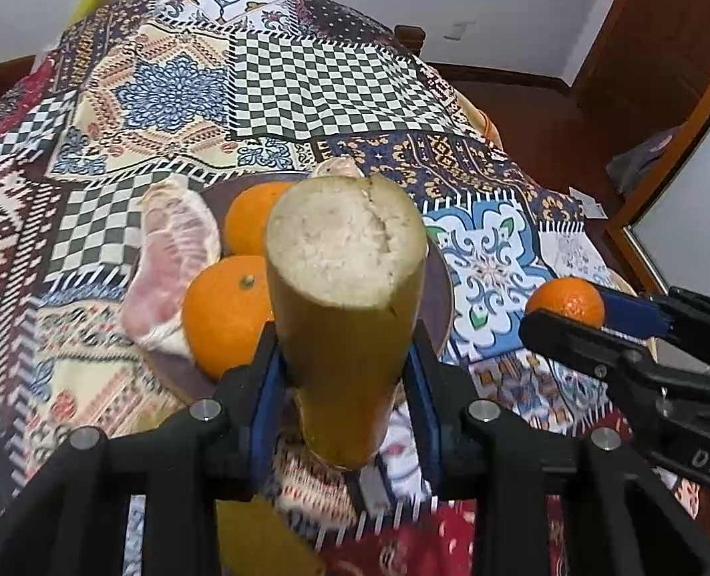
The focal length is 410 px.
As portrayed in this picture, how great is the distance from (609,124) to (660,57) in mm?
473

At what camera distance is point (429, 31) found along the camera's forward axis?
1447 mm

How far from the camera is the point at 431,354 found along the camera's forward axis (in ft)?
0.335

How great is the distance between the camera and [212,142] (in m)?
0.330

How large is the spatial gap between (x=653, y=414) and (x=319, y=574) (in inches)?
5.59

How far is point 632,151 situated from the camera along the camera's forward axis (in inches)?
55.62

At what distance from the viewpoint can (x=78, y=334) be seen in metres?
0.191

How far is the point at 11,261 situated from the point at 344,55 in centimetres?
45.4

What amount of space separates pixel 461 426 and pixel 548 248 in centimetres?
31.1

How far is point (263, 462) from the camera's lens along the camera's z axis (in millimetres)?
77

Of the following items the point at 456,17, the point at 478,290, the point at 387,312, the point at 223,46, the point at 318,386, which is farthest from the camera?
the point at 456,17

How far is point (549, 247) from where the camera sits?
344mm

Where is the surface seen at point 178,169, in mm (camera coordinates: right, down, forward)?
(-137, -89, 287)

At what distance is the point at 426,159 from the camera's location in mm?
390

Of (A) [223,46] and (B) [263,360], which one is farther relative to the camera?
(A) [223,46]

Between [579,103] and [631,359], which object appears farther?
[579,103]

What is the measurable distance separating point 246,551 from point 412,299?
0.454 ft

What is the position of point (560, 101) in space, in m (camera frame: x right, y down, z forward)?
(1.148, -0.984, 1.885)

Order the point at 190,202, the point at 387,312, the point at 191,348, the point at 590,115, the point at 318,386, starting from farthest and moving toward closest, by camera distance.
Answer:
the point at 590,115 > the point at 190,202 > the point at 191,348 > the point at 318,386 > the point at 387,312

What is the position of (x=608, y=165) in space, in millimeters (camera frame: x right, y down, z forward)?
(1150, -511, 1532)

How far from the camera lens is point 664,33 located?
1.202 metres

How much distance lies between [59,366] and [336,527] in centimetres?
16.6
